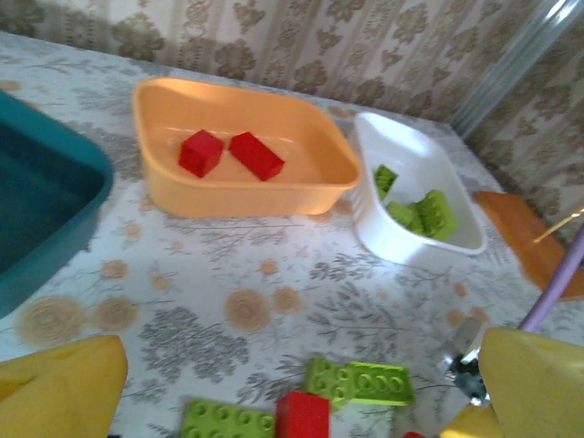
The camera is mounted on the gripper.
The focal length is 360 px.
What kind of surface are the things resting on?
They are on a pale, shiny surface with a printed floral pattern.
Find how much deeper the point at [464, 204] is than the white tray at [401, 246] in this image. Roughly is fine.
8 cm
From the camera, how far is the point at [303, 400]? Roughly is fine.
25 cm
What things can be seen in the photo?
There are orange, white and dark teal containers, red and green toy bricks, a flat brown object, a purple stick-like object, patterned wallpaper or fabric behind, and yellow gripper fingers.
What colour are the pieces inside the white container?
Lime green
